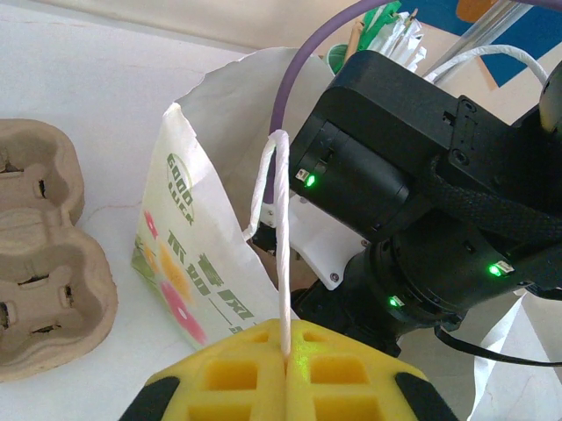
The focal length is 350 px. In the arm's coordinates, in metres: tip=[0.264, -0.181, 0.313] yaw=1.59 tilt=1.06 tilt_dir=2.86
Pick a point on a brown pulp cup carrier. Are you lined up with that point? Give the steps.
Brown pulp cup carrier: at (57, 287)
Going straight down, the gripper lands at: (139, 392)
Error right in the image ≈ -0.089 m
Error up in the image ≈ 0.077 m
Image right, in the arm's axes = (cos(yaw), sin(yaw)) = (cos(1.59), sin(1.59)) = (-0.019, 1.000)
Image up, in the arm's axes = (-sin(yaw), cos(yaw)) = (-1.000, -0.019)
Move = error right · image right + error up · image up = -0.089 · (-0.019, 1.000) + 0.077 · (-1.000, -0.019) = (-0.075, -0.090) m
New position = tip + move = (0.264, -0.181) + (-0.075, -0.090) = (0.189, -0.271) m
Distance to move = √((-0.075)² + (-0.090)²) = 0.117 m
Lined up (within 0.02 m)? 0.117 ≥ 0.02, so no
